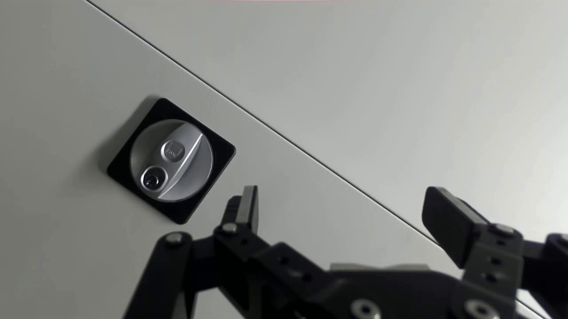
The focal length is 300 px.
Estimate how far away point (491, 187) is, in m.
0.317
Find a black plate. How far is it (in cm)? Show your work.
Position in the image: (219, 148)
Edge pixels: (132, 133), (210, 188)
Apparent size = sqrt((210 - 132)**2 + (188 - 133)**2) = 95 px
Real size ~ 9.0 cm
Depth = focal length * real size / apparent size = 300 * 9.0 / 95 = 28.4 cm
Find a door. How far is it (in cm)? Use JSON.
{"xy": [57, 248], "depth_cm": 27.5}
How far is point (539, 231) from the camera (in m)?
0.314
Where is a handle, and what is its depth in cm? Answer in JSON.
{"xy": [173, 160], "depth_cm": 27.5}
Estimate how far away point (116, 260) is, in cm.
27.8
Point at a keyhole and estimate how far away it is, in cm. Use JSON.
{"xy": [153, 180], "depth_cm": 27.1}
